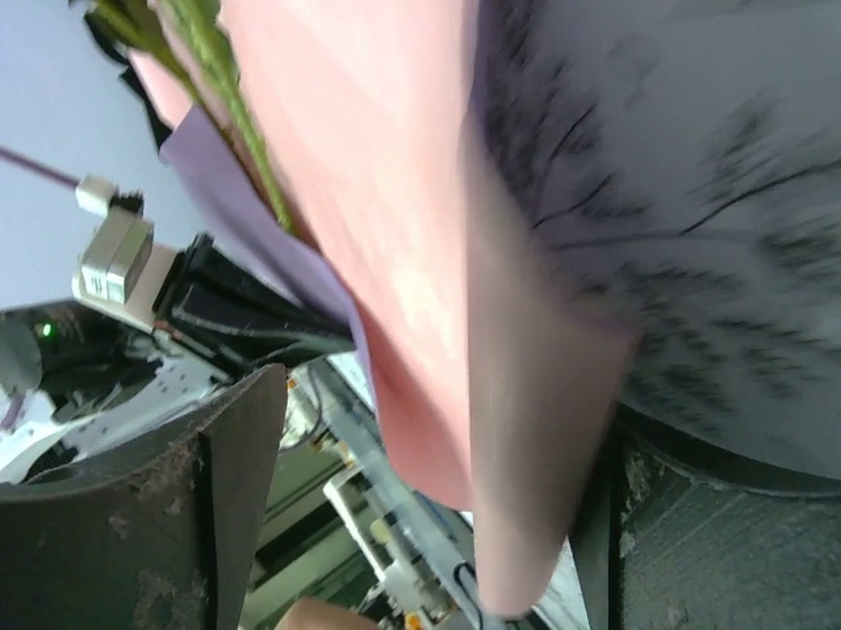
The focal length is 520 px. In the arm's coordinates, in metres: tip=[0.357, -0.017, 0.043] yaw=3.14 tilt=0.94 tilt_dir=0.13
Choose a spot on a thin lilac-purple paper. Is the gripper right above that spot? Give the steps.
Thin lilac-purple paper: pixel (241, 222)
Going straight down, the gripper lands at: (499, 318)
Gap right in the picture ≈ -0.210 m
Gap up in the picture ≈ -0.118 m, after correcting for the viewing angle (in raw pixels, the point is above the landing spot)
Picture right, in the arm's axes = (cos(yaw), sin(yaw)) = (cos(3.14), sin(3.14)) = (-1.000, 0.002)
Picture up, in the arm's axes = (-sin(yaw), cos(yaw)) = (-0.002, -1.000)
Move = gap right × picture right + gap up × picture up = -0.210 × (-1.000, 0.002) + (-0.118) × (-0.002, -1.000) = (0.210, 0.118) m
Target = tip + move = (0.357, -0.017) + (0.210, 0.118) = (0.567, 0.101) m
Length of the move = √(0.210² + 0.118²) = 0.241 m
Lined up (within 0.02 m)? 0.241 ≥ 0.02, so no
